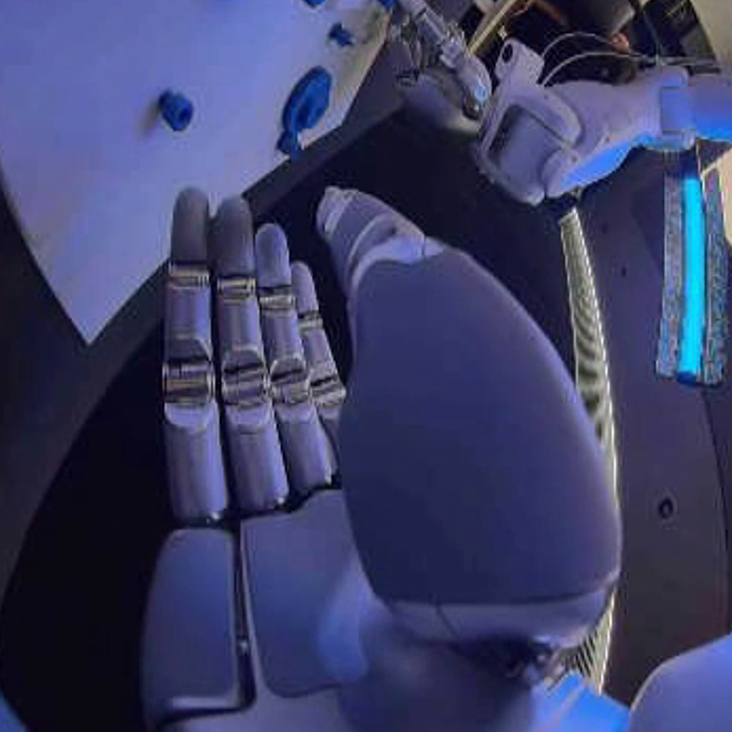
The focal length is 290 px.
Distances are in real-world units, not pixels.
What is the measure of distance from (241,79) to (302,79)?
0.087 m

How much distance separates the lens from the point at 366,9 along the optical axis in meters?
0.175

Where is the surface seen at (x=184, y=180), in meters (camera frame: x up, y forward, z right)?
(0.099, 0.160, -0.130)

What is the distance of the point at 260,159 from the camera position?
24.6 centimetres

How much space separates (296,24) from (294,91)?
7.2 centimetres

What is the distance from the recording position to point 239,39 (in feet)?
0.343

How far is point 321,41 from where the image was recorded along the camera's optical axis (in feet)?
0.557

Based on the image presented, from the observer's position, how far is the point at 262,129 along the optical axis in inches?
8.15

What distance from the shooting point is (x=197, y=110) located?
122 millimetres

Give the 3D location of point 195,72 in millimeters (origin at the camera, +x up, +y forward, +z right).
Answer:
(115, 99, -91)

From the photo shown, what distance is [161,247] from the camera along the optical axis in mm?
191

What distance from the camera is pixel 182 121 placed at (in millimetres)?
99

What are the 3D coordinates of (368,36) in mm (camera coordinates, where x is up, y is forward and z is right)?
(283, 224, -3)

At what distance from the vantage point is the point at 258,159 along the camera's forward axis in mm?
240
